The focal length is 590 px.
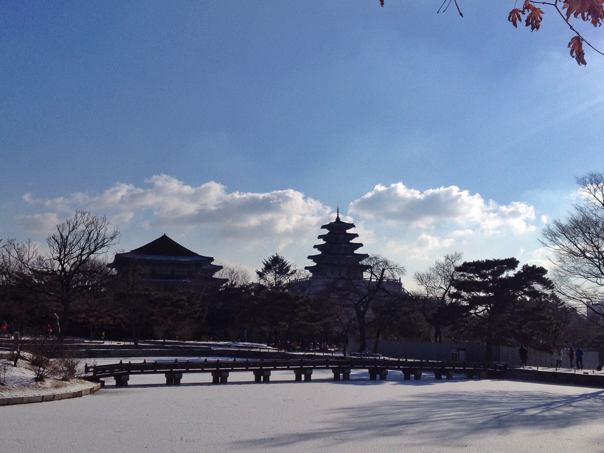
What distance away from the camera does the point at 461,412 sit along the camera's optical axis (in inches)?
531

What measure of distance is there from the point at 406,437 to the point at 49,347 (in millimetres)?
13137

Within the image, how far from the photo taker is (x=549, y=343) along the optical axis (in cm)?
3955

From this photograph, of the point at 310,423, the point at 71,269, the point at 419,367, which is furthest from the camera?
the point at 71,269

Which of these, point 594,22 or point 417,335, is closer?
point 594,22

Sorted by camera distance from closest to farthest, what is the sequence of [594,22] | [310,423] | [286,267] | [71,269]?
[594,22], [310,423], [71,269], [286,267]

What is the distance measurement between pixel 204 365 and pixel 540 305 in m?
22.6

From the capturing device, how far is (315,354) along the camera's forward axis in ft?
119

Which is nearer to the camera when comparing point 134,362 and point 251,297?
point 134,362

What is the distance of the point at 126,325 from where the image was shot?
141 feet

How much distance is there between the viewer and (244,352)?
33883 mm

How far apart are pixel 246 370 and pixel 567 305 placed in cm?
2022

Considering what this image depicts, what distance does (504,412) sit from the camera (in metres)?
13.8

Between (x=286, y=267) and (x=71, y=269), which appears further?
(x=286, y=267)

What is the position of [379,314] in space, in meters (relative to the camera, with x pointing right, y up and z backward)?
(6.04, -6.82, -46.05)

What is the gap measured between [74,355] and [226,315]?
25.9 meters

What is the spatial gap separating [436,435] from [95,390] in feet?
33.2

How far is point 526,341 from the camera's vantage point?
3525 cm

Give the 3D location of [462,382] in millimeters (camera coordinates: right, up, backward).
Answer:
(6827, -6636, -25275)

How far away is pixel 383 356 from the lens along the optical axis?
44.3 m

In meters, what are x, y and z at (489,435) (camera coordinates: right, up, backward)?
(3.17, -3.53, -10.10)

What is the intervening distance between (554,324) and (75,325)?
33.2 metres

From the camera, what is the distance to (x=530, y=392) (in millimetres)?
20495
